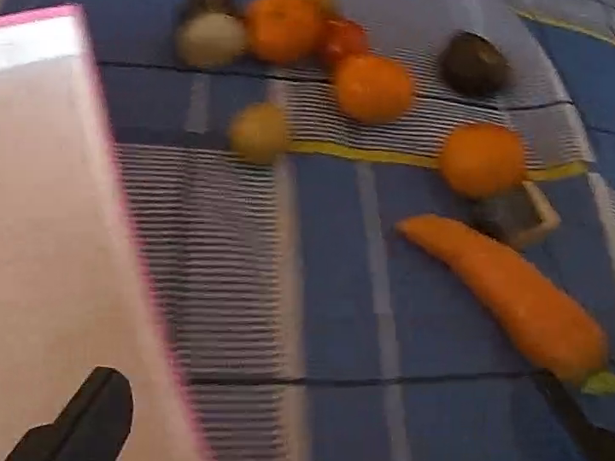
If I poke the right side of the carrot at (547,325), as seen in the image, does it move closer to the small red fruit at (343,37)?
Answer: Yes.
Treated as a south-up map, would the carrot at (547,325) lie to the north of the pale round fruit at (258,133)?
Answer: Yes.
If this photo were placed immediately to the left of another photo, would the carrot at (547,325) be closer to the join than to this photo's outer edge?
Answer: Yes.
